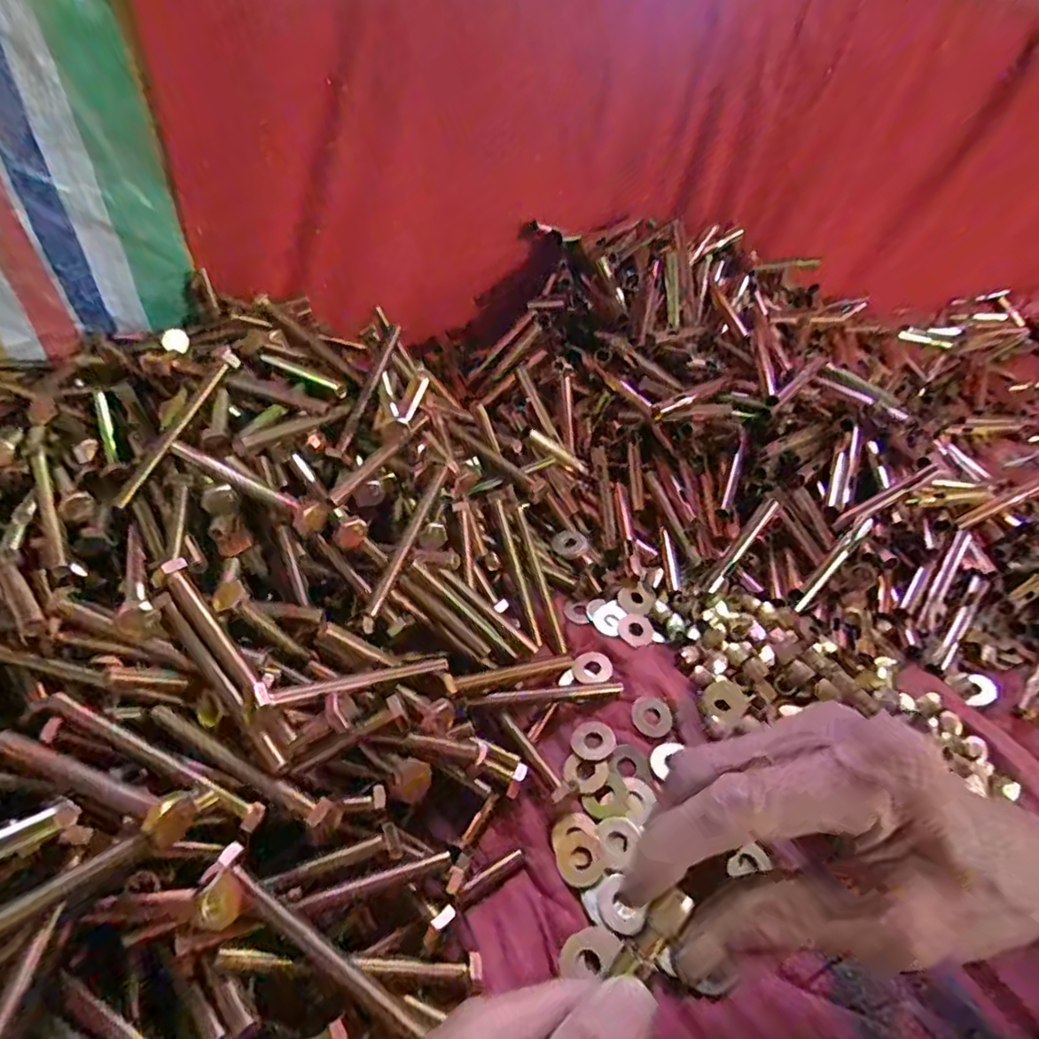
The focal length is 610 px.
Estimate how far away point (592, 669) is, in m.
0.38
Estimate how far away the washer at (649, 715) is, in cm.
35.5
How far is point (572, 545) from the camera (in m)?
0.43
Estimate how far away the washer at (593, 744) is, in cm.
34.2
